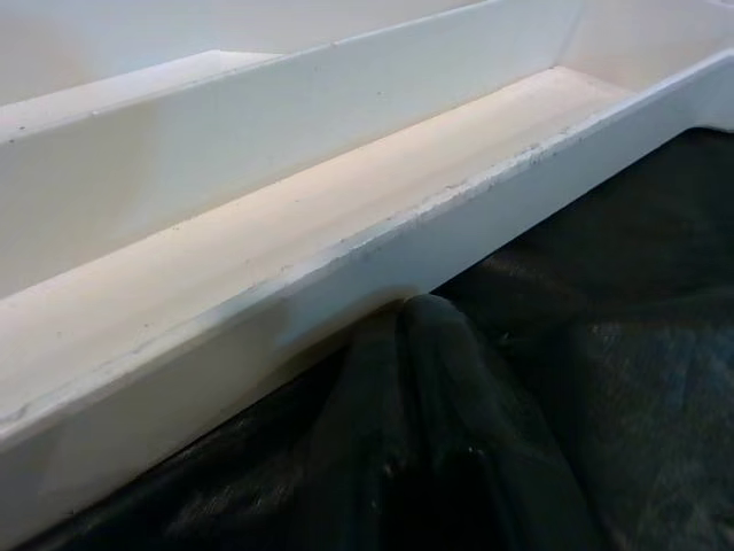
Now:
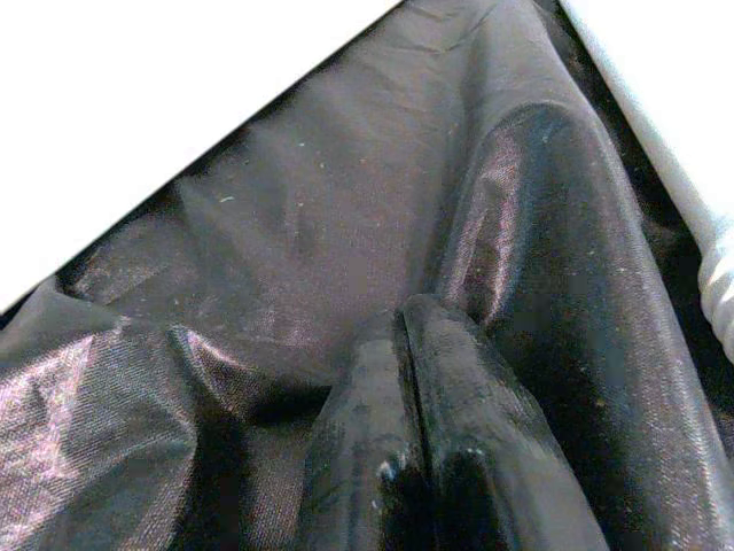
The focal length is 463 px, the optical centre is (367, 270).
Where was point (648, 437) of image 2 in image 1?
moved
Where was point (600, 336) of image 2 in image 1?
moved
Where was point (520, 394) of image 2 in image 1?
on the gripper
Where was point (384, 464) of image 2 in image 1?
moved
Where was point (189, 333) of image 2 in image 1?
moved
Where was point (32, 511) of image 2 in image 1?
out of view
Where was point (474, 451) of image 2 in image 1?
on the gripper
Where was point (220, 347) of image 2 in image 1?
moved
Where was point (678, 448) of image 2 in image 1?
moved
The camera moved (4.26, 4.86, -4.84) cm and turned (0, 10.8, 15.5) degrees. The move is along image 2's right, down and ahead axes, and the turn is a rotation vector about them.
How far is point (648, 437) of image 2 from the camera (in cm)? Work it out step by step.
Match in image 1: it moved, so can't triangulate
Depth by eye ≈ 6.8 cm
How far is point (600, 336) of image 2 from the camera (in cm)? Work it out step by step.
Match in image 1: it moved, so can't triangulate
Depth by eye ≈ 7.7 cm
